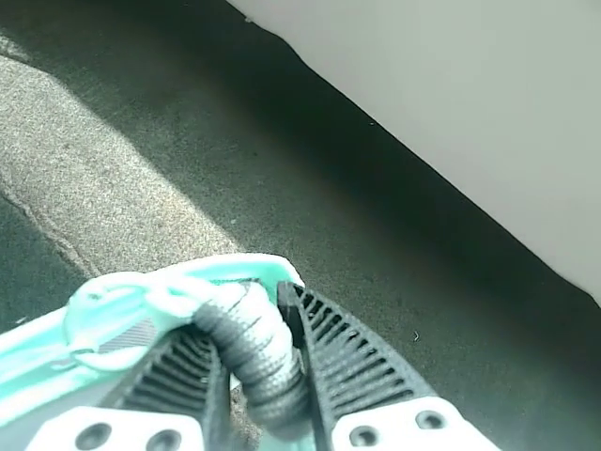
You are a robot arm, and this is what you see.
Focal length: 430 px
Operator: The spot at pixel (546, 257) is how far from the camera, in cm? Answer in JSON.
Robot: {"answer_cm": 40.2}
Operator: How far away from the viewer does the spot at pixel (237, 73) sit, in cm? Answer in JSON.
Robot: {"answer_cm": 42.9}
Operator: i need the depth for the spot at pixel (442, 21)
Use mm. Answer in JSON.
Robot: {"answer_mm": 304}
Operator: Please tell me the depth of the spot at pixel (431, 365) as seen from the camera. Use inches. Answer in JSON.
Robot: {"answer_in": 13.5}
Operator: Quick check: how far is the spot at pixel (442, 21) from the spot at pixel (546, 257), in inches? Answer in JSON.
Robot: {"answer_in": 9.5}
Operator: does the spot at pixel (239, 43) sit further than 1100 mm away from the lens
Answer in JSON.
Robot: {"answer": false}
